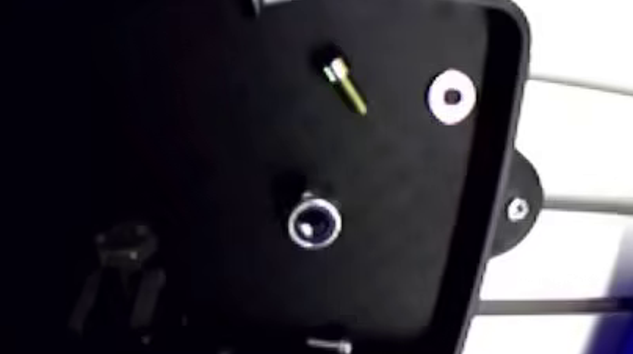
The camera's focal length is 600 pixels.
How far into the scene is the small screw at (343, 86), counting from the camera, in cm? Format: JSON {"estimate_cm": 18.8}
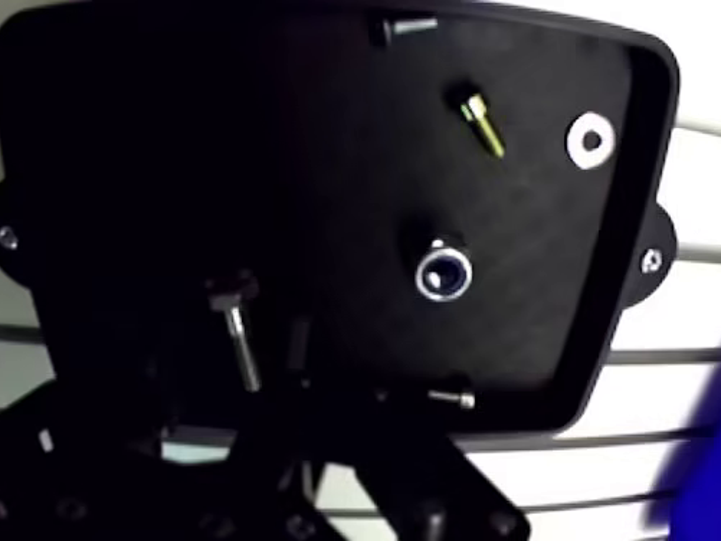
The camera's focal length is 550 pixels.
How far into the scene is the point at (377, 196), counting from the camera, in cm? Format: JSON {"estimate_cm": 16.6}
